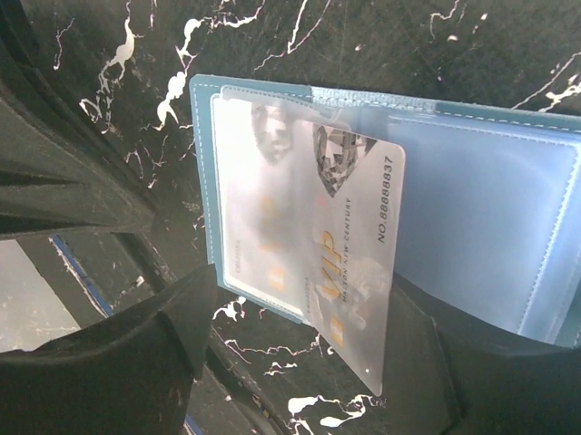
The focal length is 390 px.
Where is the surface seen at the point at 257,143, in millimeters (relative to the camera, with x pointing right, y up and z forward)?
(-13, 29, 154)

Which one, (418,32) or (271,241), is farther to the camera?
(271,241)

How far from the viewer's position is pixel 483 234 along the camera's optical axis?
0.121 m

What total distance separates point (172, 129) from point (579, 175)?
0.161 meters

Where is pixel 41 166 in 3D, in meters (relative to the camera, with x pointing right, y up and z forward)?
(-0.093, 0.019, 0.148)

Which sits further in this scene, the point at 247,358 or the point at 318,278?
the point at 247,358

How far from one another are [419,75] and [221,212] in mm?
103

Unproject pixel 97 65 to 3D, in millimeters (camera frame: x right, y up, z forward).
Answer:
(-97, 77, 199)

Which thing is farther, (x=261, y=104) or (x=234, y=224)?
(x=234, y=224)

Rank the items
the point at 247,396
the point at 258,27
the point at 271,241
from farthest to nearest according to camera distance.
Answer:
the point at 247,396
the point at 271,241
the point at 258,27

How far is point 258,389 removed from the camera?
0.752 feet

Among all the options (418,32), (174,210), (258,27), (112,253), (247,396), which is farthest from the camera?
(112,253)

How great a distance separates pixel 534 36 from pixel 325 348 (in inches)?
5.78

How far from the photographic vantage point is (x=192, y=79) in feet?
0.544

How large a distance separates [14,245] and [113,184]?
24.6 cm

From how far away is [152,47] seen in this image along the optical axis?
0.175 m

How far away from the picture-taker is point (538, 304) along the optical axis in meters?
0.120

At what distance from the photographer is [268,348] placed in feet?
0.688

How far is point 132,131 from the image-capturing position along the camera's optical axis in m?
0.204

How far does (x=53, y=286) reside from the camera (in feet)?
1.070

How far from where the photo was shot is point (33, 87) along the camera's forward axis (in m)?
0.136

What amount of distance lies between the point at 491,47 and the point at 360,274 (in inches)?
2.97

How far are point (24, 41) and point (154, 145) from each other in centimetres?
7.0
